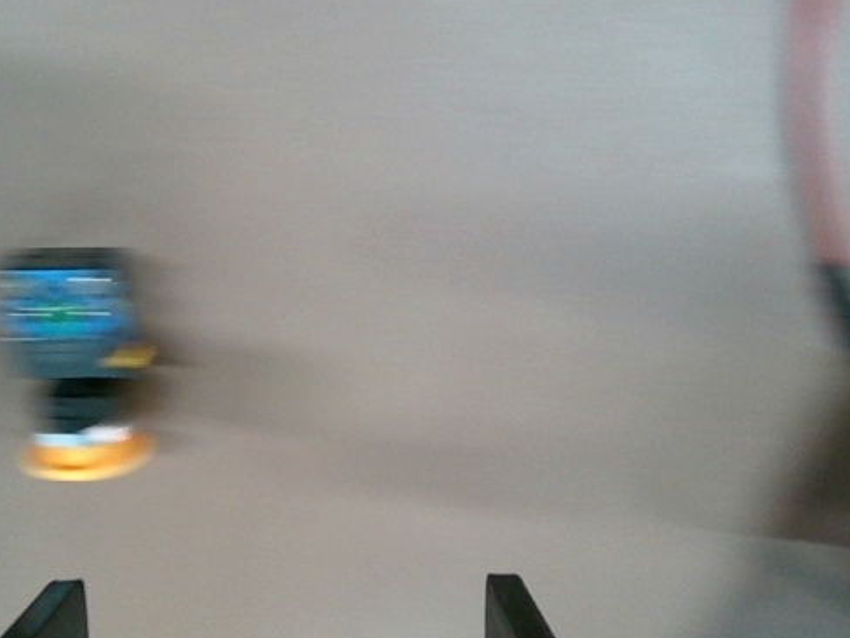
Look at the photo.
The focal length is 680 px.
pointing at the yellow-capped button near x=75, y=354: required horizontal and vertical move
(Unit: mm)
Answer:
Slide 75 millimetres to the left and 51 millimetres up.
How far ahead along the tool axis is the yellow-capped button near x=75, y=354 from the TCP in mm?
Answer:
64 millimetres along the approach axis.
